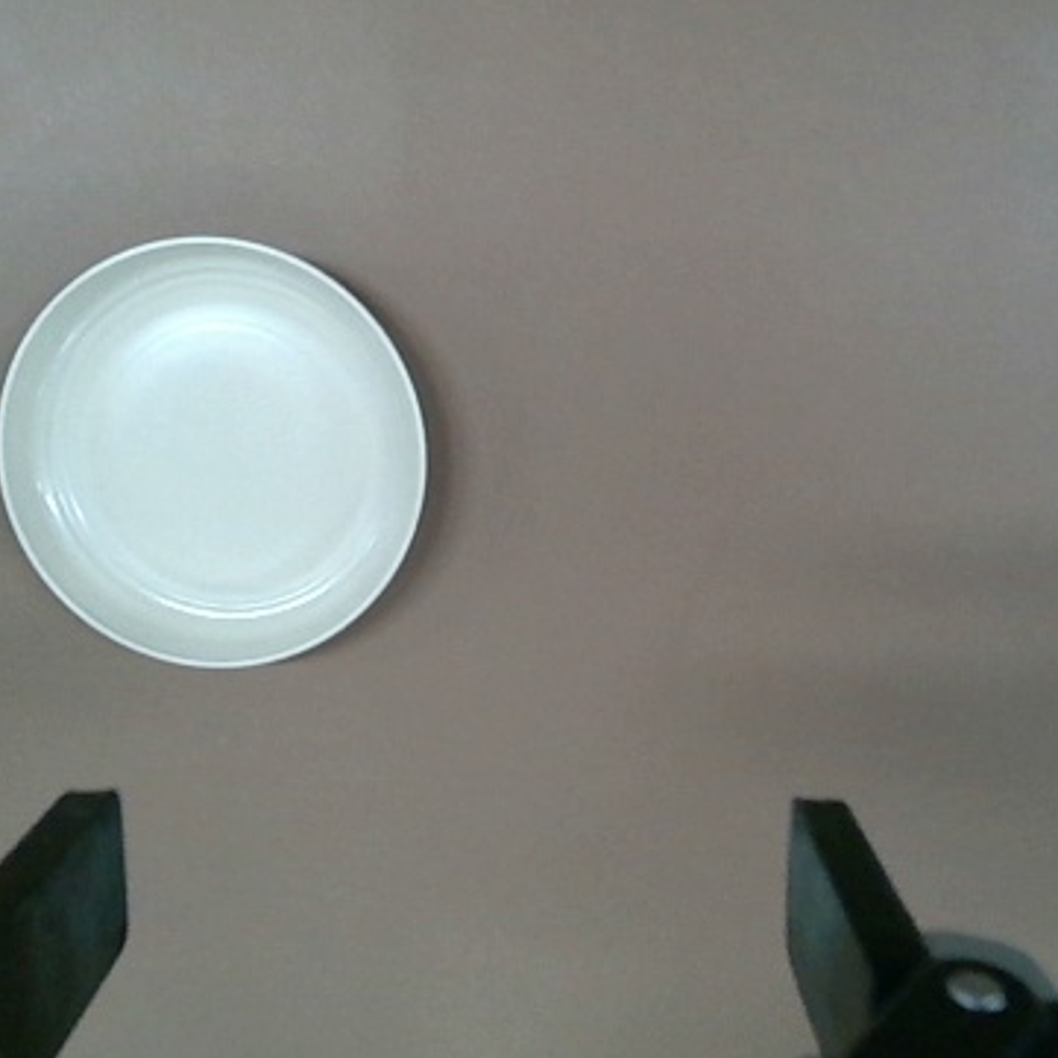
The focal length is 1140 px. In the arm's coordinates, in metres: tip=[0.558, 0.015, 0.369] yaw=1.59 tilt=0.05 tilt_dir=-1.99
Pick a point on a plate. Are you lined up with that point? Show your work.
Plate: at (212, 420)
Where the gripper would land: (546, 464)
Gap right in the image ~ -0.157 m
Gap up in the image ~ 0.022 m
Image right, in the arm's axes = (cos(yaw), sin(yaw)) = (cos(1.59), sin(1.59)) = (-0.019, 1.000)
Image up, in the arm's axes = (-sin(yaw), cos(yaw)) = (-1.000, -0.019)
Move = gap right * image right + gap up * image up = -0.157 * (-0.019, 1.000) + 0.022 * (-1.000, -0.019) = (-0.019, -0.157) m
Goal = tip + move = (0.558, 0.015) + (-0.019, -0.157) = (0.539, -0.142) m
Length of the move = sqrt((-0.019)**2 + (-0.157)**2) = 0.158 m
Lined up (within 0.02 m)? 0.158 >= 0.02, so no
